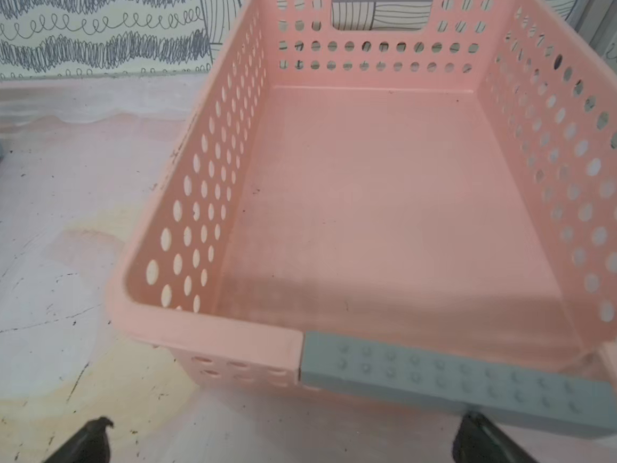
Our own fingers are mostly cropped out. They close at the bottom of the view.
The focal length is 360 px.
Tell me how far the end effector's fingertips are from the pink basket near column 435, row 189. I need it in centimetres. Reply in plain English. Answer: Roughly 20.2 cm.
